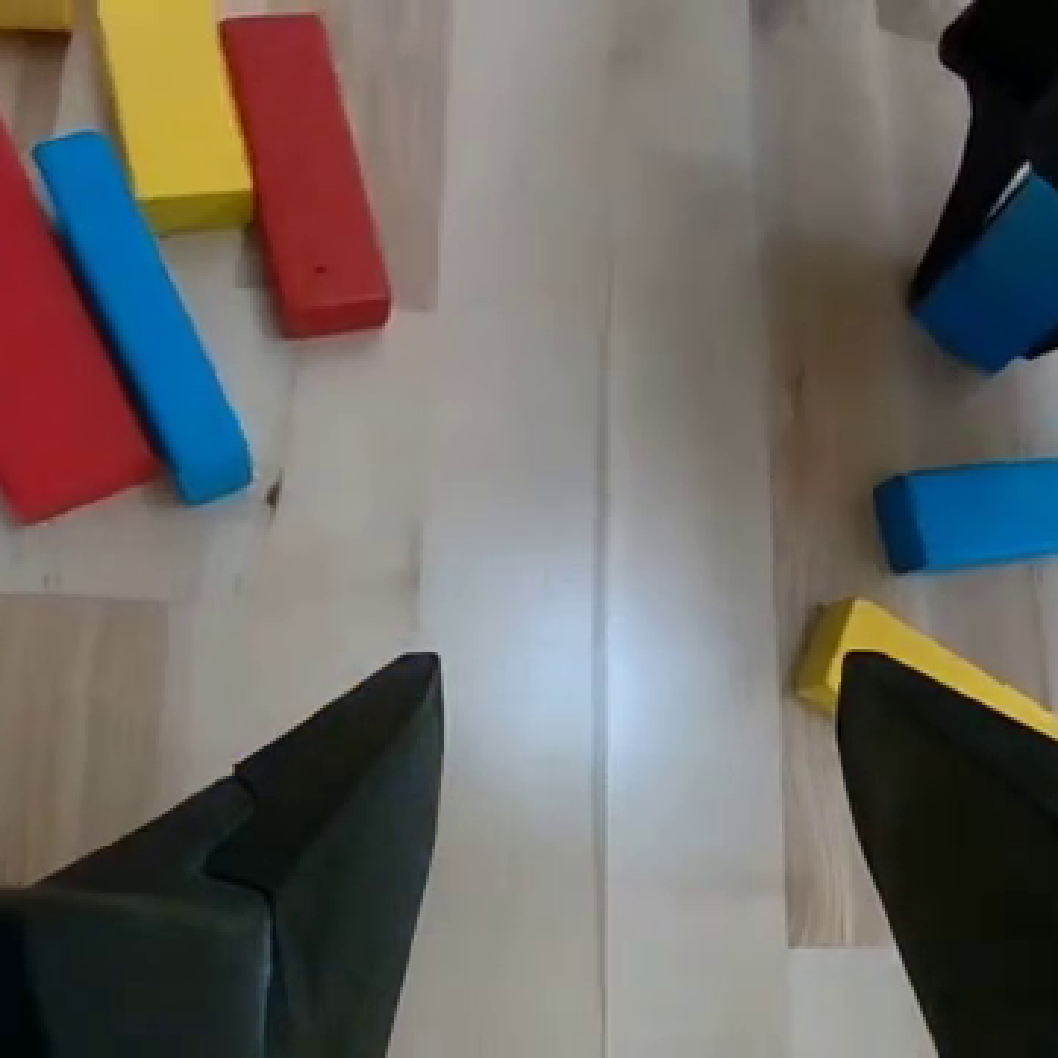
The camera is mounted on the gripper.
To make the blue block at 107,236's bounding box enclose the small solid red rectangular block at 315,221 as well, do you extend it on the left or right side? right
Right or left: which direction should I push the small solid red rectangular block at 315,221 to widen its gap from the photo's centre line? left
